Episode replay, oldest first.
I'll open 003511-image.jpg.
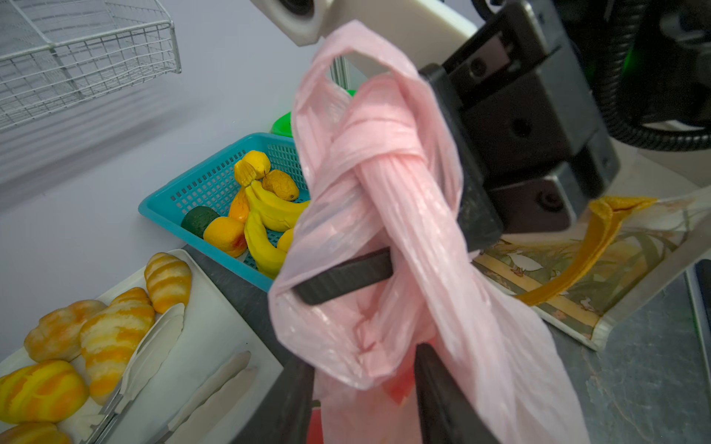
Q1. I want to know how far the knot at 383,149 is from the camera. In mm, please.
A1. ~71 millimeters

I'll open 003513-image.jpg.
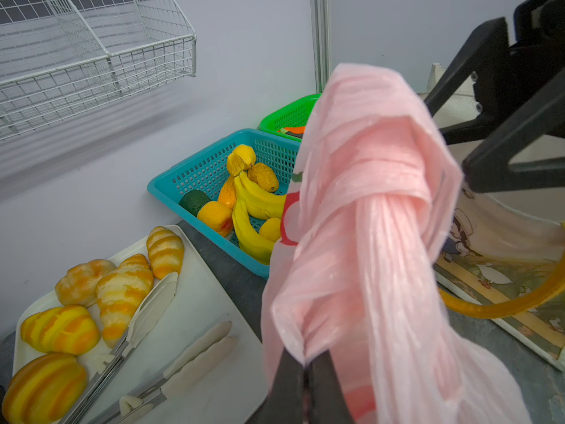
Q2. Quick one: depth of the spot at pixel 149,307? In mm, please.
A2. ~373 millimeters

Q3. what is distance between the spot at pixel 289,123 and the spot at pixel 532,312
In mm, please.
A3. ~614 millimeters

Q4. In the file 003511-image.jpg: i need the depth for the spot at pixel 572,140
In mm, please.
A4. ~73 millimeters

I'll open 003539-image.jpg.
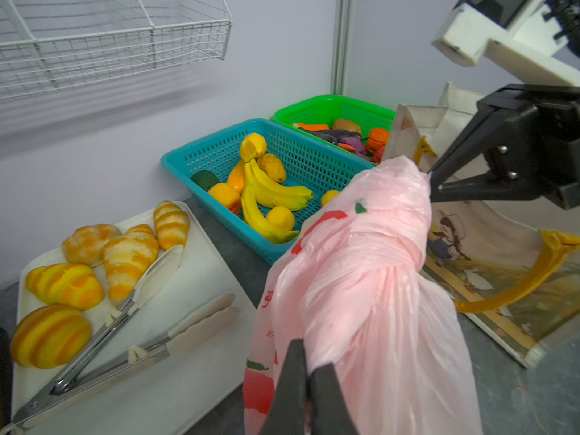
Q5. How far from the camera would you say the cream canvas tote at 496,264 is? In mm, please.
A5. ~288 millimeters

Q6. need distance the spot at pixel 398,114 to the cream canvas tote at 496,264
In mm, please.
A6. ~217 millimeters

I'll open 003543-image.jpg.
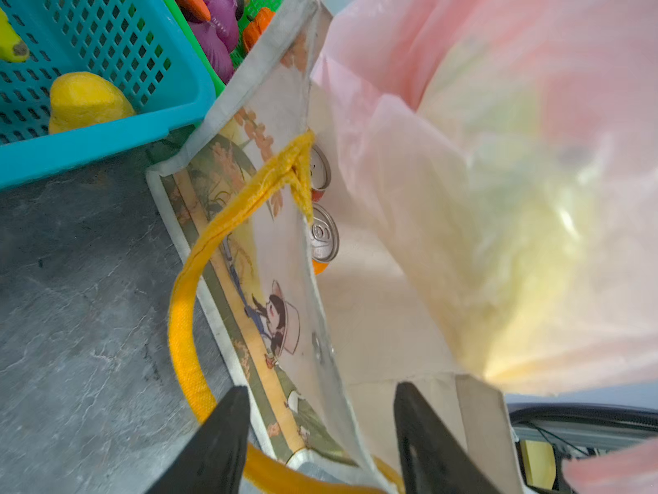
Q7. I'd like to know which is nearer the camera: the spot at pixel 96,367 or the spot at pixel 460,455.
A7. the spot at pixel 460,455

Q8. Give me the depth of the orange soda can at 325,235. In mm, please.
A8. ~252 millimeters

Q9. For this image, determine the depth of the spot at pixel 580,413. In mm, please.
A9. ~501 millimeters

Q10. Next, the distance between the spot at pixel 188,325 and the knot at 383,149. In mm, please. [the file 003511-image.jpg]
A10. ~412 millimeters

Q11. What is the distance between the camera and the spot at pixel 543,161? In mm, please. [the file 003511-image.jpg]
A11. ~81 millimeters

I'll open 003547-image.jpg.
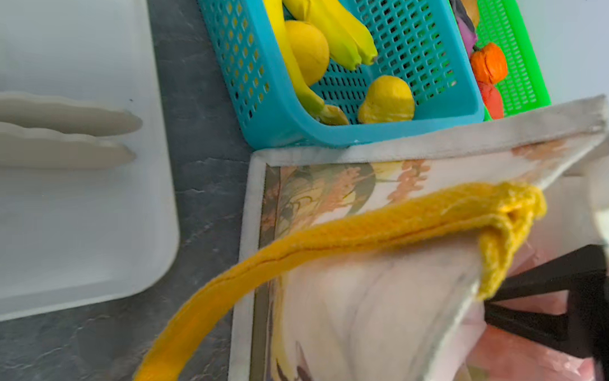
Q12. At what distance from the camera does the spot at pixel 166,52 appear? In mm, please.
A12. ~313 millimeters

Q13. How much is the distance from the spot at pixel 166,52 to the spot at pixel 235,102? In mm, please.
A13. ~58 millimeters

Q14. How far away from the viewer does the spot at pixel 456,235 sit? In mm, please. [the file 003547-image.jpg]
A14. ~81 millimeters

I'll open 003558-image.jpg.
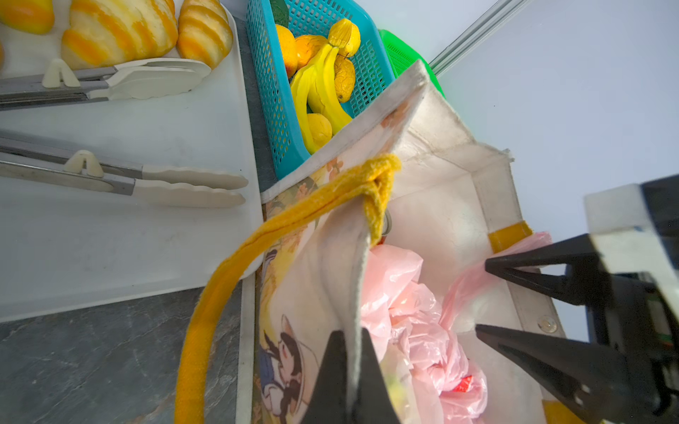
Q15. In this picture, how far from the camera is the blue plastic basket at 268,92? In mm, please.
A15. ~325 millimeters

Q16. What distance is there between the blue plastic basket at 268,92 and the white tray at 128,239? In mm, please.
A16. ~227 millimeters

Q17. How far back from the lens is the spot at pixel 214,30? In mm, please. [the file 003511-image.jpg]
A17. ~458 millimeters

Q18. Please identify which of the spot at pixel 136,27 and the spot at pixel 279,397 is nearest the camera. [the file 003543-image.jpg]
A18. the spot at pixel 136,27

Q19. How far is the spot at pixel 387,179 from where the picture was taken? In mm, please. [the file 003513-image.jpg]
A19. ~63 millimeters

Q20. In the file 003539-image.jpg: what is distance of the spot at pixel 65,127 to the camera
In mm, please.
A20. ~412 millimeters

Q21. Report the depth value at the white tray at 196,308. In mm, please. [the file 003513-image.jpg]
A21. ~385 millimeters

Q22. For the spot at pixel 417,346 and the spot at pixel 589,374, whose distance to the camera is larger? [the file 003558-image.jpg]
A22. the spot at pixel 417,346

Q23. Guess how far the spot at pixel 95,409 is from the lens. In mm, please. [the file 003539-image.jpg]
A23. ~294 millimeters

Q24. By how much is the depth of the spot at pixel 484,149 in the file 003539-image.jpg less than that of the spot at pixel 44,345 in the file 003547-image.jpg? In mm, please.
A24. 51 millimeters

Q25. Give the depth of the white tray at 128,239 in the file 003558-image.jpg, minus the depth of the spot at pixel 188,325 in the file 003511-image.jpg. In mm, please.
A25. -151 millimeters

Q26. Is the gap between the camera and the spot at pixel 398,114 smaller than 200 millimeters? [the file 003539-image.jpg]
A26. no

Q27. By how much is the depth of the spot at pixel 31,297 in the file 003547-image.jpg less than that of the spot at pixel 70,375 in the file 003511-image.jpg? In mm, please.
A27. 83 millimeters

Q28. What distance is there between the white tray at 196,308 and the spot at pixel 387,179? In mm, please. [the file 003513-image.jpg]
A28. ~390 millimeters

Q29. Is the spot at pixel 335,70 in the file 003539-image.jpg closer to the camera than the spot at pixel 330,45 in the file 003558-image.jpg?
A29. no

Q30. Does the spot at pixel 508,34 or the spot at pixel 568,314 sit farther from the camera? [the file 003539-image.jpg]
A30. the spot at pixel 568,314

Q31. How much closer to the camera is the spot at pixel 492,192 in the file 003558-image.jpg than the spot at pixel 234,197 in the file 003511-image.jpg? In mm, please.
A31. 263 millimeters

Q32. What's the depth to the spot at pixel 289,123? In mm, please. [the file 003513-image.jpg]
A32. ~681 millimeters

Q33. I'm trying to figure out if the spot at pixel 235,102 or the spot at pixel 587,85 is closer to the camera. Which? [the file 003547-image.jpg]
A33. the spot at pixel 235,102

